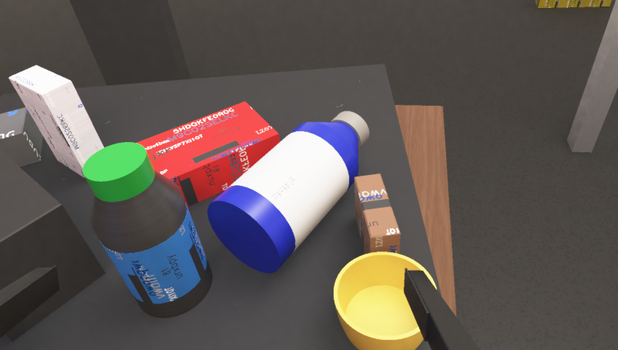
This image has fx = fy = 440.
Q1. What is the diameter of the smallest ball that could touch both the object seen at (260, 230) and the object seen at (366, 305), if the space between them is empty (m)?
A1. about 0.034 m

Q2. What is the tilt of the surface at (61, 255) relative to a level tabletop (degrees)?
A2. about 90 degrees

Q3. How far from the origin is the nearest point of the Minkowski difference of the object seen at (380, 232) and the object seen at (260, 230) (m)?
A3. about 0.007 m

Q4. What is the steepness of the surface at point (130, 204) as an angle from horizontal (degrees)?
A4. about 62 degrees

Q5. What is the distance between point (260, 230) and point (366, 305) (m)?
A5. about 0.074 m

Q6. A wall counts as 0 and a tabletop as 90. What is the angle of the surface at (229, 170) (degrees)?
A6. about 0 degrees

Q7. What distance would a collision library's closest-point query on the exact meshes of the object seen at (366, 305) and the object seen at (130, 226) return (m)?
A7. about 0.080 m

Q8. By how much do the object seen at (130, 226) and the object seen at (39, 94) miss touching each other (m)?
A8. about 0.122 m

